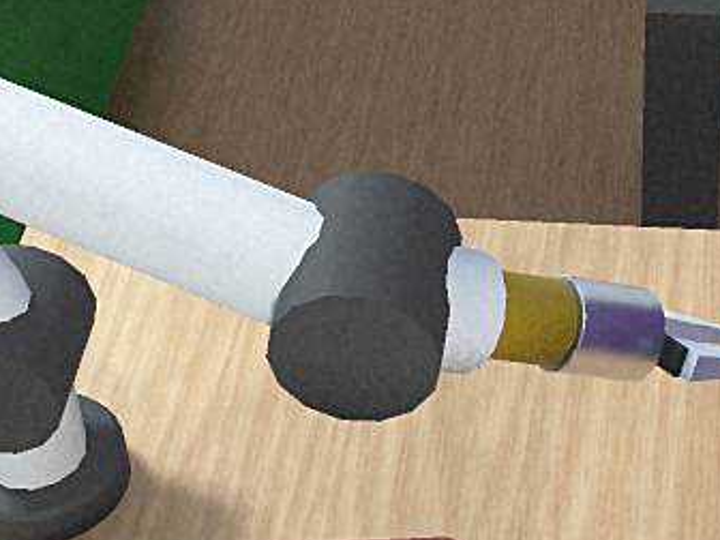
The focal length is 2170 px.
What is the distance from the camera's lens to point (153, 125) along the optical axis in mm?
2951

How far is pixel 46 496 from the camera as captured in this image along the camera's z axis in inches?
59.83

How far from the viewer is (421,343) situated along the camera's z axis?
3.852 feet

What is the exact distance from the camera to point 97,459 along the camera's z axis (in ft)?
5.06

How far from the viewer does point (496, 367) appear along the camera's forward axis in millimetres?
1631

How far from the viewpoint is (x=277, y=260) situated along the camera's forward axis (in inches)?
47.44

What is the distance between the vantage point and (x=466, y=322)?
4.001 feet

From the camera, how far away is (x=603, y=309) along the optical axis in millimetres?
1279
